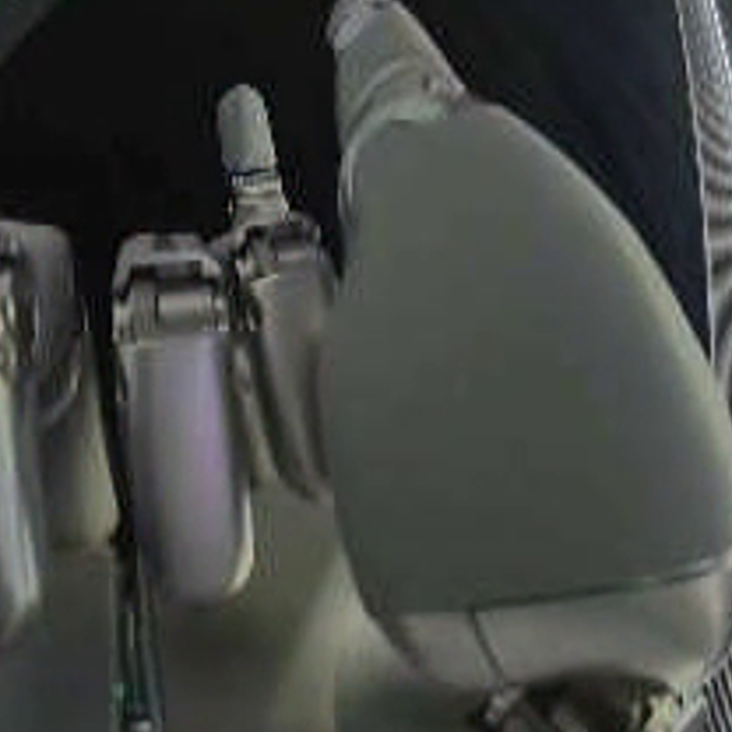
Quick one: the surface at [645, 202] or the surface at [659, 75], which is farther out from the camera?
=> the surface at [659, 75]
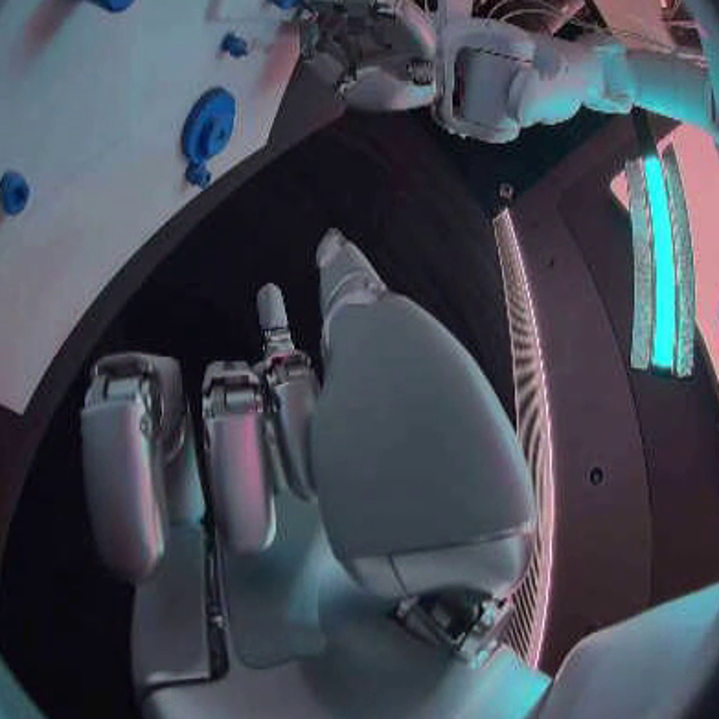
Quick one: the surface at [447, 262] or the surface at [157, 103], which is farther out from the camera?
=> the surface at [447, 262]
